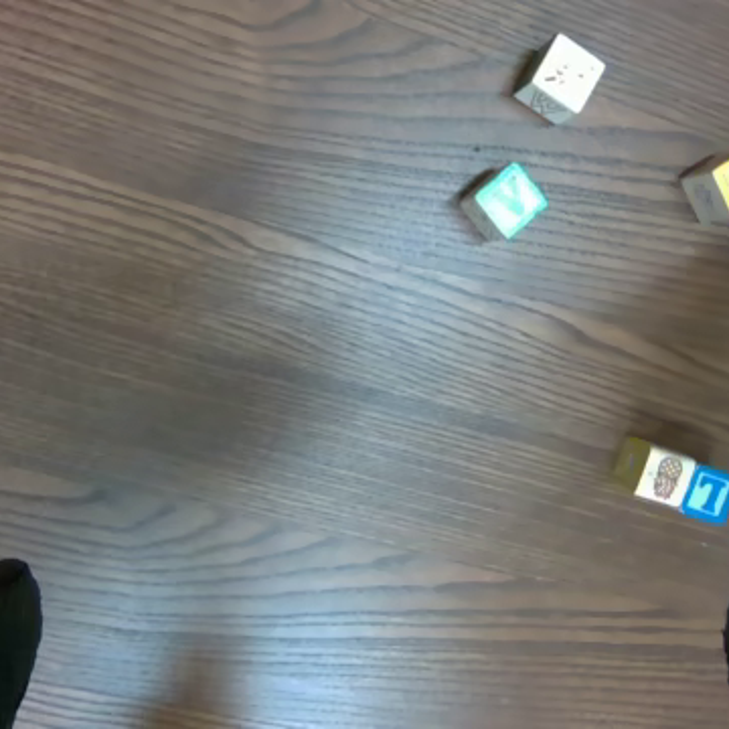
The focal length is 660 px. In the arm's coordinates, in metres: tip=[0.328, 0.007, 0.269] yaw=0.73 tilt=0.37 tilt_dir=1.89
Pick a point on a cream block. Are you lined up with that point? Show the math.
Cream block: at (557, 79)
Where the gripper would land: (294, 368)
Error right in the picture ~ 0.133 m
Error up in the picture ~ 0.152 m
Picture right, in the arm's axes = (cos(yaw), sin(yaw)) = (cos(0.73), sin(0.73)) = (0.745, 0.667)
Picture up, in the arm's axes = (-sin(yaw), cos(yaw)) = (-0.667, 0.745)
Move = error right * picture right + error up * picture up = 0.133 * (0.745, 0.667) + 0.152 * (-0.667, 0.745) = (-0.002, 0.202) m
Target = tip + move = (0.328, 0.007) + (-0.002, 0.202) = (0.326, 0.209) m
Distance to move = sqrt((-0.002)**2 + 0.202**2) = 0.202 m
Lined up (within 0.02 m)? 0.202 >= 0.02, so no
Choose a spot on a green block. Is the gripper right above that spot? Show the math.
Green block: at (507, 201)
Where the gripper would land: (294, 368)
Error right in the picture ~ 0.108 m
Error up in the picture ~ 0.090 m
Picture right, in the arm's axes = (cos(yaw), sin(yaw)) = (cos(0.73), sin(0.73)) = (0.745, 0.667)
Picture up, in the arm's axes = (-sin(yaw), cos(yaw)) = (-0.667, 0.745)
Move = error right * picture right + error up * picture up = 0.108 * (0.745, 0.667) + 0.090 * (-0.667, 0.745) = (0.020, 0.139) m
Target = tip + move = (0.328, 0.007) + (0.020, 0.139) = (0.348, 0.146) m
Distance to move = sqrt(0.020**2 + 0.139**2) = 0.140 m
Lined up (within 0.02 m)? 0.140 >= 0.02, so no
